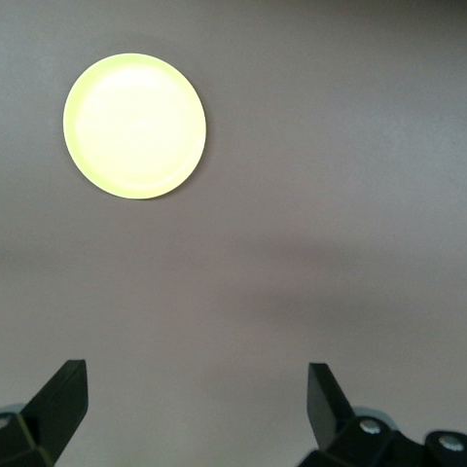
lateral gap from the fingertips to the yellow plate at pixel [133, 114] (cm; use signs: + is right): -10.9
gripper line to the yellow plate, vertical (wrist cam) (cm; use signs: + is down): -18.0
